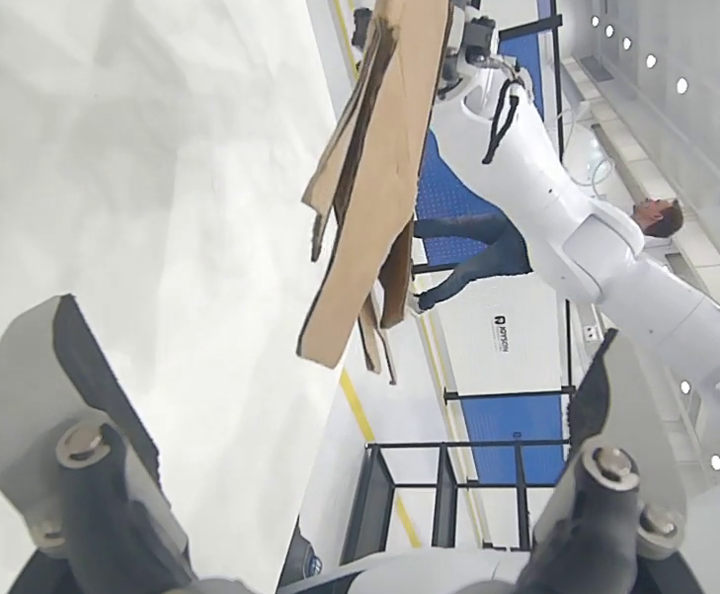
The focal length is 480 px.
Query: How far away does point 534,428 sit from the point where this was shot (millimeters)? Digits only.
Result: 3725
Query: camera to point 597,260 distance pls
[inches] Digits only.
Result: 20.0
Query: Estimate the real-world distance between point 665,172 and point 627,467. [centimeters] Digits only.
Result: 678.0
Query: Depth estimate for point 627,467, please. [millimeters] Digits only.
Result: 78
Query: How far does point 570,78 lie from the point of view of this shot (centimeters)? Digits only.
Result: 635.3
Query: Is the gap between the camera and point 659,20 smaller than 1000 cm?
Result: yes
